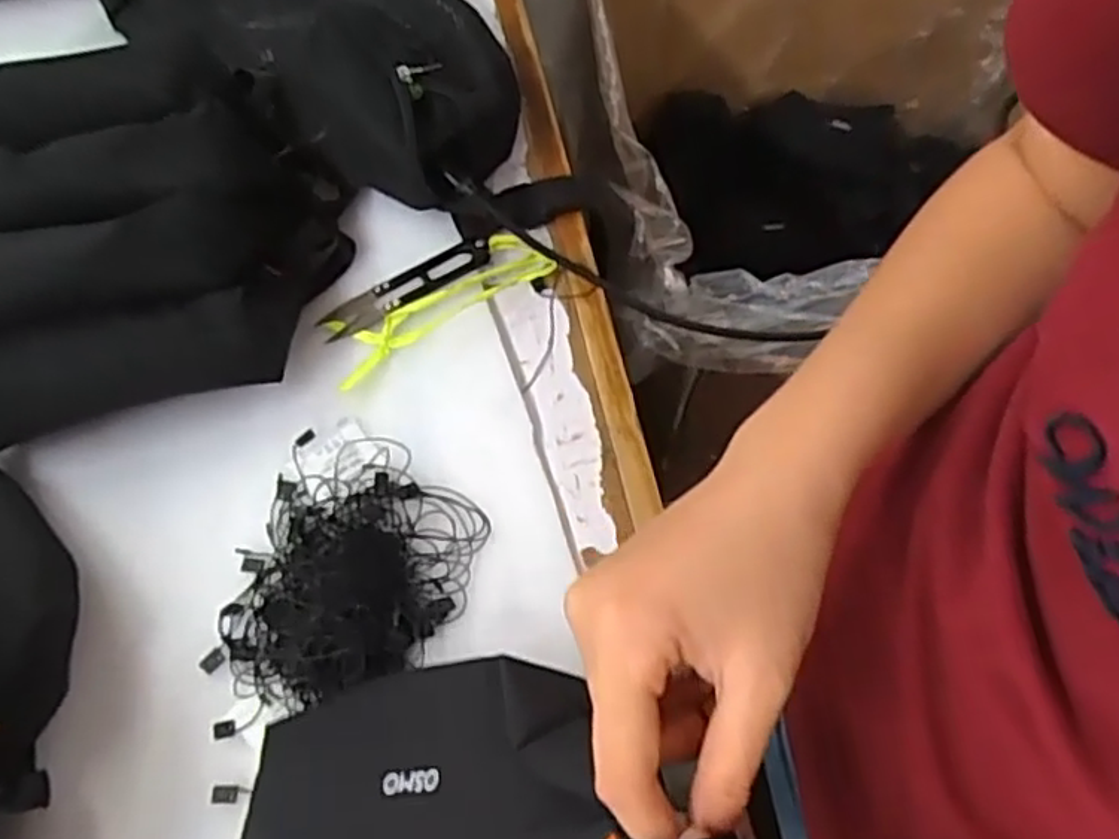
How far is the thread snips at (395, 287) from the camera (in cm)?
48.0
